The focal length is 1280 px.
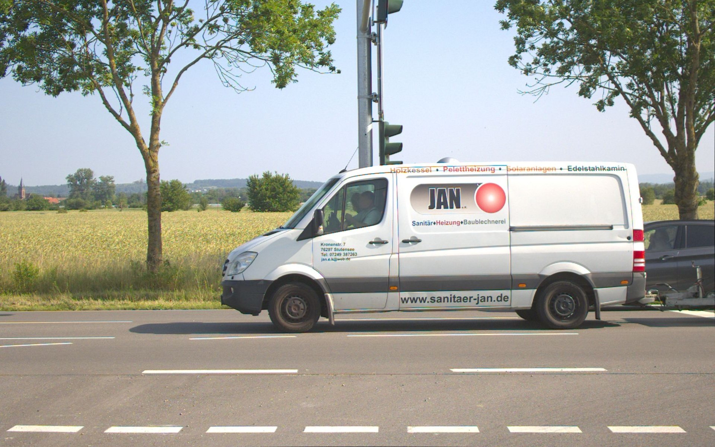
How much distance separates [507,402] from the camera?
1033 cm

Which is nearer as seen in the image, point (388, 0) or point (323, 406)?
point (323, 406)

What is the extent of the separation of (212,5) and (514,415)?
75.9 feet

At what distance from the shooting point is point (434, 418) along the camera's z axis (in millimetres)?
9519

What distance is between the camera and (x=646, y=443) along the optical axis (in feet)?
27.6

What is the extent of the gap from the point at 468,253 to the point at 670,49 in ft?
70.6

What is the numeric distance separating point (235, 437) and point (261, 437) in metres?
0.20

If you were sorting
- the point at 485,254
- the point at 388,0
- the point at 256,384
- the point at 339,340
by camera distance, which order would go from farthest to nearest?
the point at 388,0 → the point at 485,254 → the point at 339,340 → the point at 256,384

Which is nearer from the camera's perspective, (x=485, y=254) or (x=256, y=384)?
(x=256, y=384)

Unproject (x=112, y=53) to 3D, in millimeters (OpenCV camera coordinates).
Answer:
(-6103, -4145, 32090)

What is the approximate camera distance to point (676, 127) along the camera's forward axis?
3325 cm

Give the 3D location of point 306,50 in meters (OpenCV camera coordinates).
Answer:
(-1.28, -4.39, 33.44)

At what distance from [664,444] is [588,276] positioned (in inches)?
366

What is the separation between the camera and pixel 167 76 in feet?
108

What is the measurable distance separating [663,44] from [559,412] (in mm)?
26416

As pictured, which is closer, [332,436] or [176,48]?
[332,436]

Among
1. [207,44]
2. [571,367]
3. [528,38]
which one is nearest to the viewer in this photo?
[571,367]

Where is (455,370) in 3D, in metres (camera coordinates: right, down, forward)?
(1.00, 1.49, 12.63)

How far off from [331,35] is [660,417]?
26928 mm

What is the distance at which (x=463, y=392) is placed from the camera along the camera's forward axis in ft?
36.2

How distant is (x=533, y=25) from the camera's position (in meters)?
33.3

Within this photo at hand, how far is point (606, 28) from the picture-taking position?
3160cm

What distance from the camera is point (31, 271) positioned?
32527 mm
